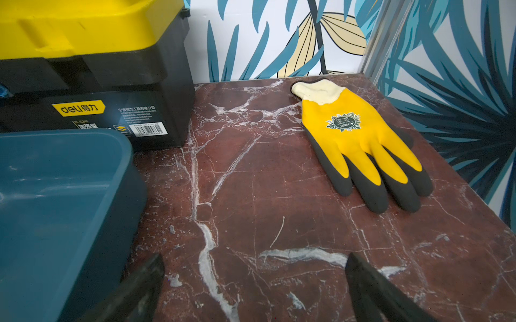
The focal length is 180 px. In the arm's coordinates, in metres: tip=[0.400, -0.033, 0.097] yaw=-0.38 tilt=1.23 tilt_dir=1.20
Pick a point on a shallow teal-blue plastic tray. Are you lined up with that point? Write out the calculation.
Shallow teal-blue plastic tray: pixel (74, 193)
Where the gripper would land if lowered straight down: (256, 295)
Gap right in the image: about -0.217 m
Gap up in the image: about 0.091 m
Image right, in the arm's axes = (cos(yaw), sin(yaw)) = (cos(-0.38), sin(-0.38)) = (0.929, -0.371)
Image up, in the arm's axes = (-sin(yaw), cos(yaw)) = (0.371, 0.929)
Move = gap right * image right + gap up * image up = -0.217 * (0.929, -0.371) + 0.091 * (0.371, 0.929) = (-0.168, 0.165) m
New position = tip + move = (0.400, -0.033) + (-0.168, 0.165) = (0.232, 0.132) m
Distance to move = sqrt((-0.168)^2 + 0.165^2) = 0.235 m
Lined up (within 0.02 m)? 0.235 >= 0.02, so no
